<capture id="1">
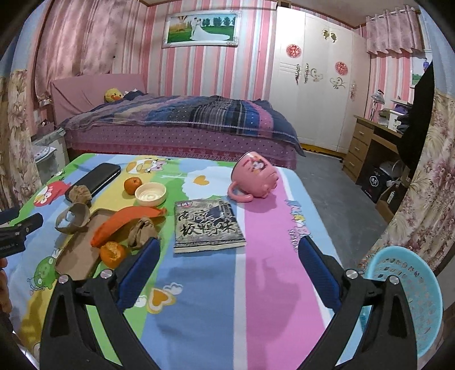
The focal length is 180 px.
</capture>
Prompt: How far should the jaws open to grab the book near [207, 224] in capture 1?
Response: Around 93 millimeters.

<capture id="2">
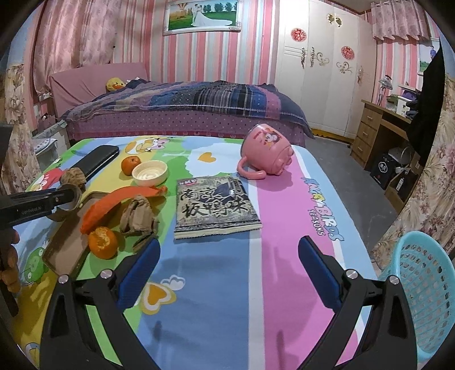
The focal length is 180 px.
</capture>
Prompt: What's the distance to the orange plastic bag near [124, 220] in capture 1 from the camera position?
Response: Around 201 millimeters.

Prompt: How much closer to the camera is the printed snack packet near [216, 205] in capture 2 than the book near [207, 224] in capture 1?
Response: 38 millimeters.

